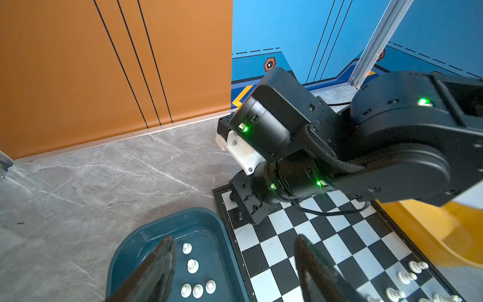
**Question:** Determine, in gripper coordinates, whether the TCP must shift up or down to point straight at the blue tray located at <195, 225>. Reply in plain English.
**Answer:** In the end effector's frame, the vertical direction toward the blue tray located at <195, 225> is down.

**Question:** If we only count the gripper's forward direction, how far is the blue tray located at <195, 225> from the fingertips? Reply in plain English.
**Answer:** 0.157 m from the fingertips.

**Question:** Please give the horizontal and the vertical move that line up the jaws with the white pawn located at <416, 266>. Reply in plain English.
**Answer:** 0.299 m right and 0.200 m down in the tool frame.

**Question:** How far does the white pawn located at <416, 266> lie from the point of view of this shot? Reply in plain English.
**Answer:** Roughly 0.278 m.

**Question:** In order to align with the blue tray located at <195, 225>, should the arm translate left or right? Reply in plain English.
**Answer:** The blue tray located at <195, 225>? left.

